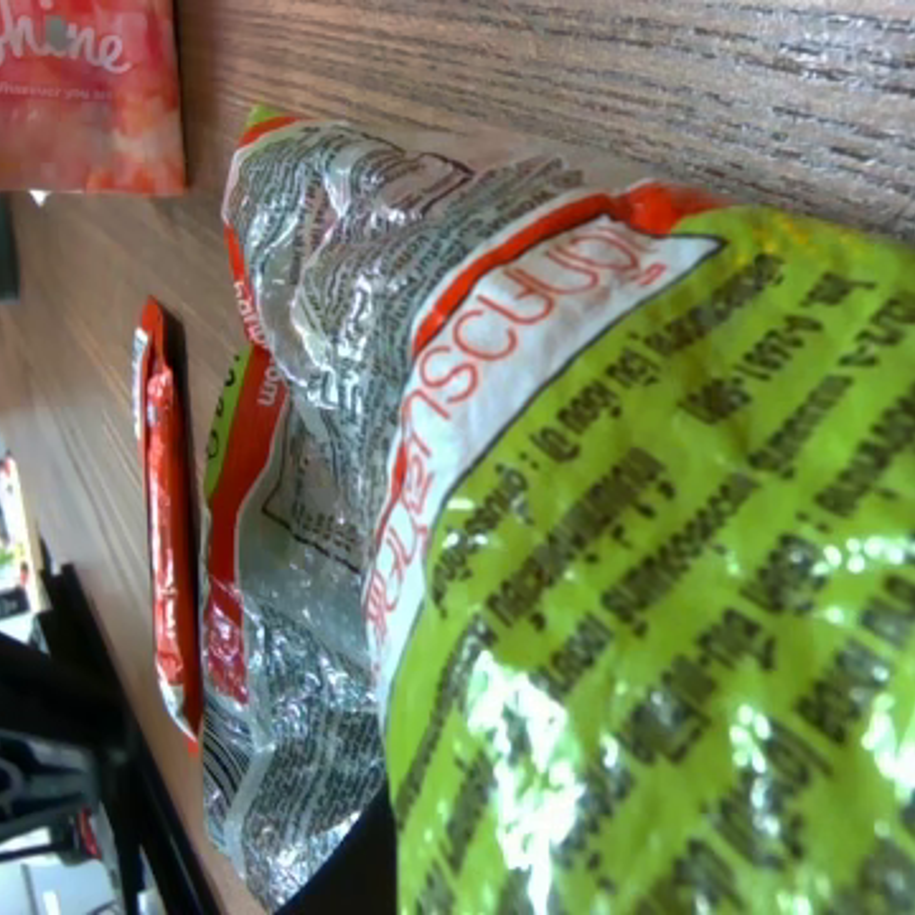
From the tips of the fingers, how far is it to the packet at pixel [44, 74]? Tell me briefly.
18 cm in a straight line.
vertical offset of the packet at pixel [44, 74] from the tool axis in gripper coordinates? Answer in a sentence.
It's 7 cm up.
